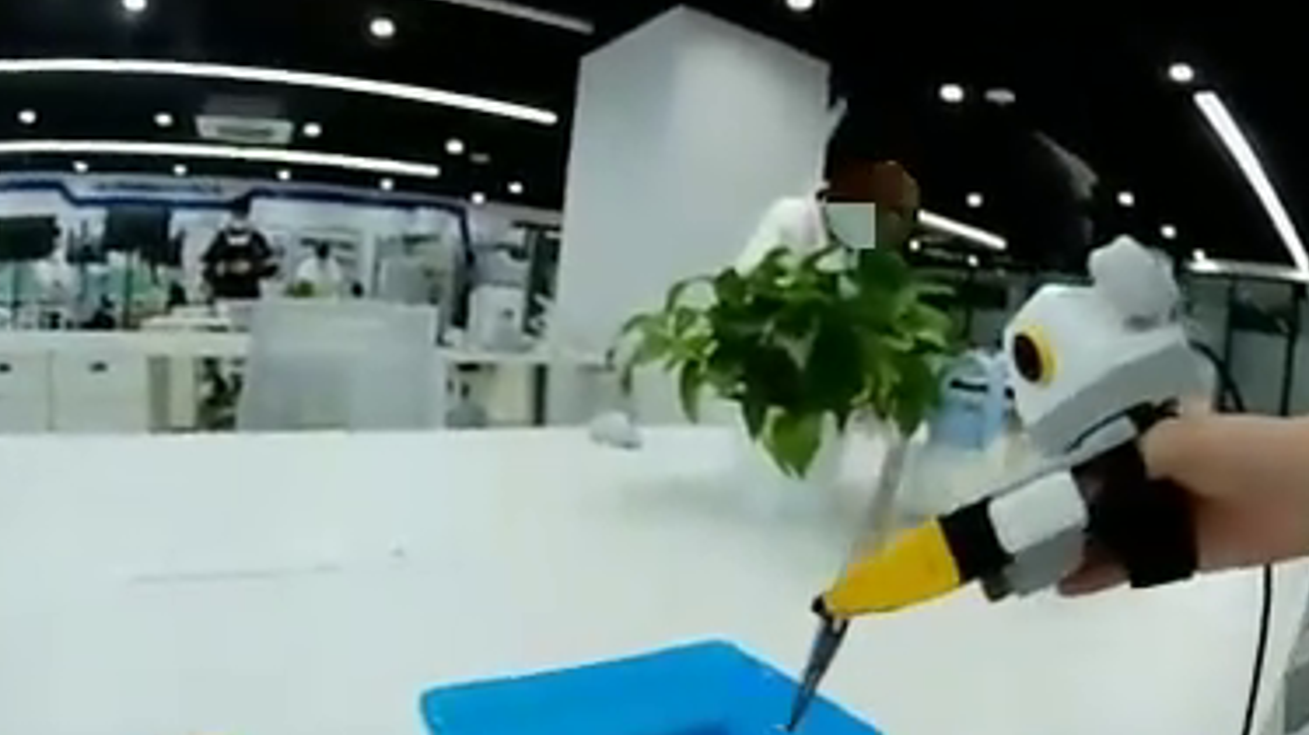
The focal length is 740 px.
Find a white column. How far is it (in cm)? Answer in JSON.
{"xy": [698, 124], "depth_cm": 315.7}
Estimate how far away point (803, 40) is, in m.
3.433
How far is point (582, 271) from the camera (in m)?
3.655
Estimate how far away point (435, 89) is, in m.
4.353
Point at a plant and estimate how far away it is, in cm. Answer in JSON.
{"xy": [813, 341], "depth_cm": 75.1}
